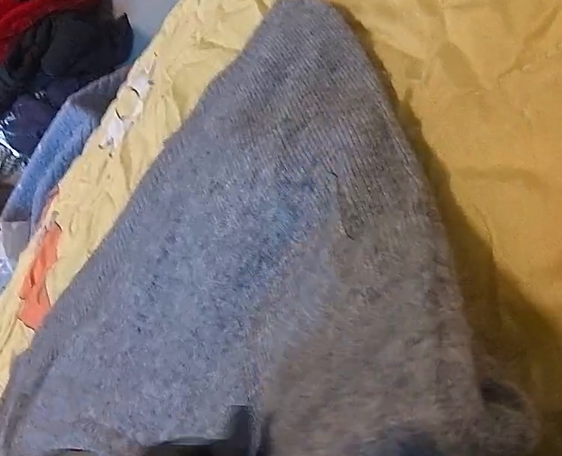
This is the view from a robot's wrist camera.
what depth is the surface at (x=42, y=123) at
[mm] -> About 1467 millimeters.
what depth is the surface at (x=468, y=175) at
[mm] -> About 146 millimeters.
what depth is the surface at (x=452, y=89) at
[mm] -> About 166 millimeters.
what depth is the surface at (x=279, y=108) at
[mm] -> About 199 millimeters.
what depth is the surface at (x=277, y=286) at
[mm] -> About 157 millimeters.
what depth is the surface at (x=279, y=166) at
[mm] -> About 181 millimeters.
